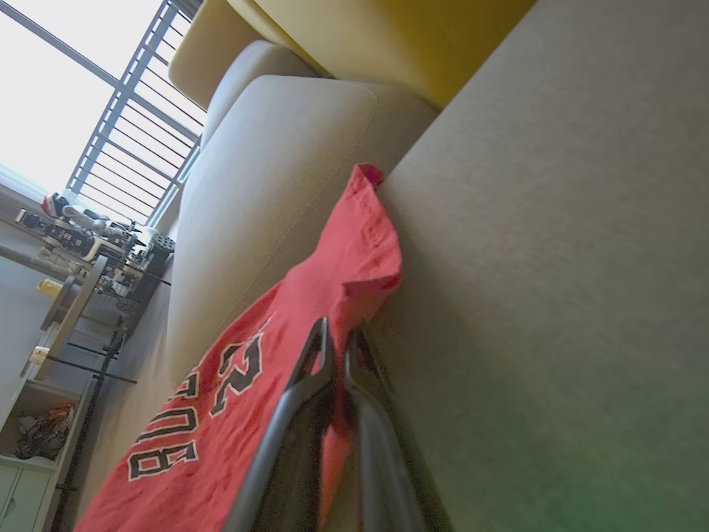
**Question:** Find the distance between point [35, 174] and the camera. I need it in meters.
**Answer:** Roughly 3.21 m.

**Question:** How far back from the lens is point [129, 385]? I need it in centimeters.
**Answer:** About 199 cm.

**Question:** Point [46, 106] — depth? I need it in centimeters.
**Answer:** Looks like 301 cm.

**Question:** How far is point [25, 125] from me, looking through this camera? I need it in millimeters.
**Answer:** Approximately 3018 mm.

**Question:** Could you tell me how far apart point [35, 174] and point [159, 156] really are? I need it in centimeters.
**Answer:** Roughly 113 cm in a straight line.

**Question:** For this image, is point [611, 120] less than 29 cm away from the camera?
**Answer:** yep

